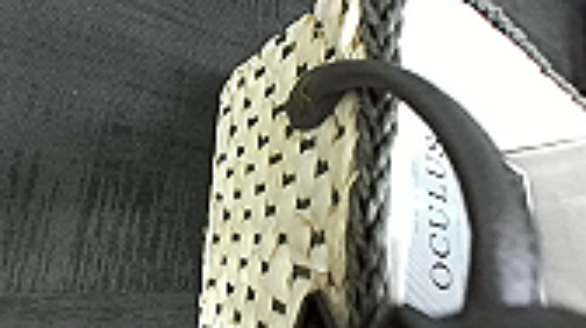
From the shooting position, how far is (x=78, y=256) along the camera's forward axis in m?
0.383

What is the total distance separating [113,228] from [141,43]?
26.4 centimetres

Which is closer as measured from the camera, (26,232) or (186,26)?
(26,232)

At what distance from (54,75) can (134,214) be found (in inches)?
7.98

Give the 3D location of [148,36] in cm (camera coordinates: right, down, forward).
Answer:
(-20.6, -19.9, 45.5)

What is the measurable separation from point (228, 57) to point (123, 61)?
0.158 m

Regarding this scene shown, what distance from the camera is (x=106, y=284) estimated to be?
0.395 m

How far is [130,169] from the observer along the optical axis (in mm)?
425

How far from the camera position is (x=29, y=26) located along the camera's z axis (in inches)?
15.03

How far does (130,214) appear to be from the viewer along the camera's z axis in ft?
1.372

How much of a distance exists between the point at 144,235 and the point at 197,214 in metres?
0.076

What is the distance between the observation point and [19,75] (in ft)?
1.225

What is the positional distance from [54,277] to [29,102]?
0.212 m

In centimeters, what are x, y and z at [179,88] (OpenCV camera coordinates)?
(-16.5, -12.7, 47.3)

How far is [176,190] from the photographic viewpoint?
453 millimetres

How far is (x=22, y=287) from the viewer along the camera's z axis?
0.352 meters

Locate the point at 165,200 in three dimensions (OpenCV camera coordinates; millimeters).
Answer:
(-175, 40, 444)

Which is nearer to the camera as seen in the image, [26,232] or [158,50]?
[26,232]

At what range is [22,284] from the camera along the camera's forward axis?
352mm

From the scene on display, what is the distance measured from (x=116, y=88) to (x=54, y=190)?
0.505ft

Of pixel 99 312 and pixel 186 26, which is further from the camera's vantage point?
pixel 186 26
